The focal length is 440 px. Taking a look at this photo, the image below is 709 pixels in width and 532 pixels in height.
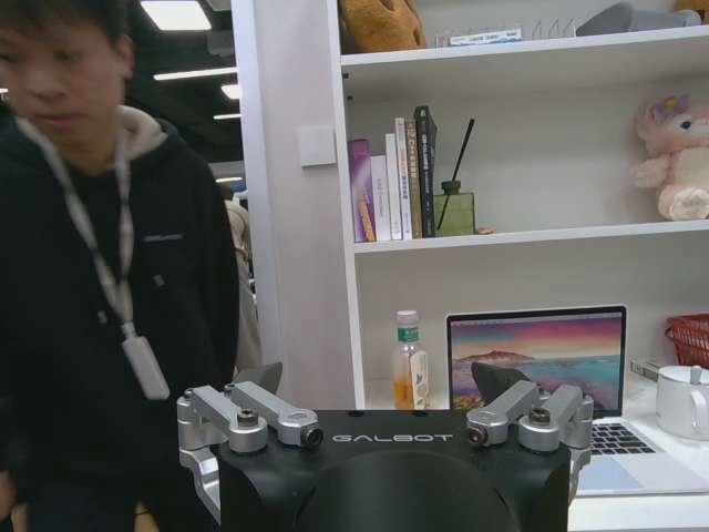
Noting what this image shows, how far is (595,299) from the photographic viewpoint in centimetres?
104.9

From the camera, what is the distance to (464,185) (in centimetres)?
104.5

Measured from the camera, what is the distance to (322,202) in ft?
3.510

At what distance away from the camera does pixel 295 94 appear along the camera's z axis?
3.446 feet

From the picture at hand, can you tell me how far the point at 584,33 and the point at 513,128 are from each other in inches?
8.93

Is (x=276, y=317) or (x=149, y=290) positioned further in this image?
(x=276, y=317)

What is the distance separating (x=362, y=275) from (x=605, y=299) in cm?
59.1

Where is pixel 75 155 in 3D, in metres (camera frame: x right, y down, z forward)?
(-0.342, -0.142, 0.529)

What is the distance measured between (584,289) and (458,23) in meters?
0.698

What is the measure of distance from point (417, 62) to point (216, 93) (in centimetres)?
365.4

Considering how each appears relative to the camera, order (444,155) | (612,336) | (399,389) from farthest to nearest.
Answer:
(444,155)
(399,389)
(612,336)

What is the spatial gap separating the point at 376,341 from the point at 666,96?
0.885 m

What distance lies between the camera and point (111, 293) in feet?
1.859

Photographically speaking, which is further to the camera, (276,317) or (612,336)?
(276,317)

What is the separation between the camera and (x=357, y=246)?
0.828 metres

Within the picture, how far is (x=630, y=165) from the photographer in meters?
1.026

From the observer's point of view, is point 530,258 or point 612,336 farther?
point 530,258

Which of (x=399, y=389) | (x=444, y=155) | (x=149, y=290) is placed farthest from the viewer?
(x=444, y=155)

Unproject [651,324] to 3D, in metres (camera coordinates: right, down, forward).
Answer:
(0.721, 0.126, 1.058)

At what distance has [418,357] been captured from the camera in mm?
850

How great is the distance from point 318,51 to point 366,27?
0.266 meters

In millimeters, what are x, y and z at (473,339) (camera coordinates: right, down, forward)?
(201, 115, 749)

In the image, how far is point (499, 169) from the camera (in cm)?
103.8
